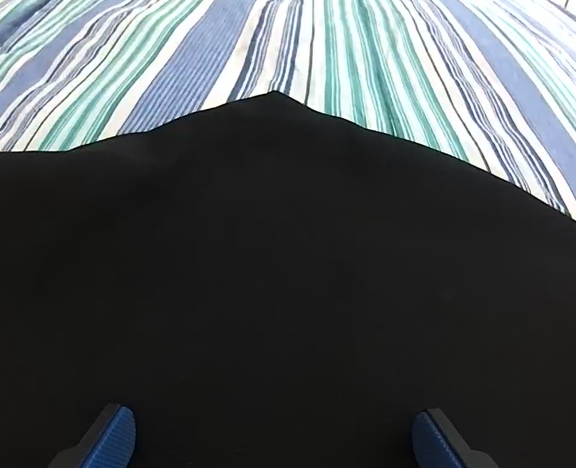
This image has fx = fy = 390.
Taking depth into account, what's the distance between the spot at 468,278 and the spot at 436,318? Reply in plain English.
It's about 2.8 centimetres.

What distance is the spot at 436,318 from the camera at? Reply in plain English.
Somewhere near 13.5 centimetres.

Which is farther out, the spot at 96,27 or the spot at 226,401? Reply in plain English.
The spot at 96,27, it's more distant.

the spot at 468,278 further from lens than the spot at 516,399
Yep.

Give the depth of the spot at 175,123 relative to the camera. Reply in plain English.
It's roughly 20.2 centimetres from the lens.

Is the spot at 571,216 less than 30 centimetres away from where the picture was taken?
Yep.

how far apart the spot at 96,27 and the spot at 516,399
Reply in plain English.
Close to 51.5 centimetres.

